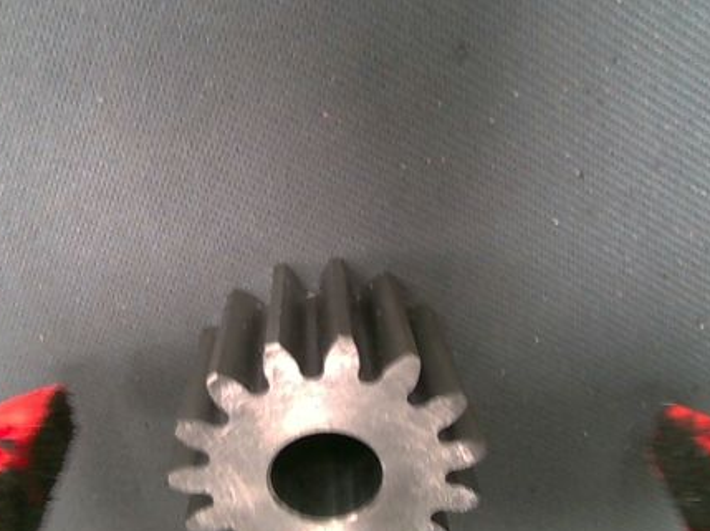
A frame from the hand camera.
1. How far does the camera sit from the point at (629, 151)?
Around 3.8 inches.
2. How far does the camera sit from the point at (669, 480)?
Around 3.9 inches.
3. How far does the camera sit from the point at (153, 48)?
Around 3.4 inches.
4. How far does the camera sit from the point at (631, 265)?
Around 4.1 inches.
